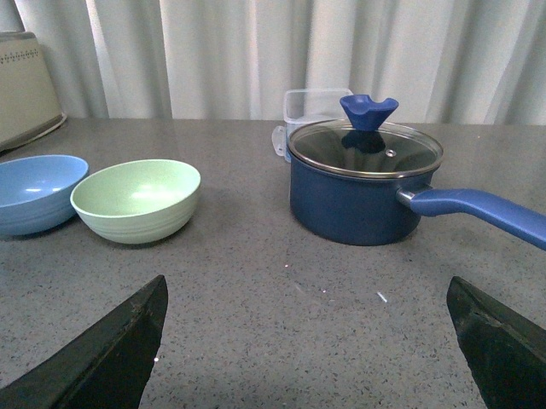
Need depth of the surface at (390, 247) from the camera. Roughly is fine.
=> roughly 0.36 m
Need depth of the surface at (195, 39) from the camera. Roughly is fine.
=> roughly 0.68 m
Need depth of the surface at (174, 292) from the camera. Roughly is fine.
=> roughly 0.31 m
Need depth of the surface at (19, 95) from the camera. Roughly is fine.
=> roughly 0.63 m
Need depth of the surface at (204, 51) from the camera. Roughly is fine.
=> roughly 0.70 m
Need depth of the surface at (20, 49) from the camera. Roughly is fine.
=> roughly 0.63 m
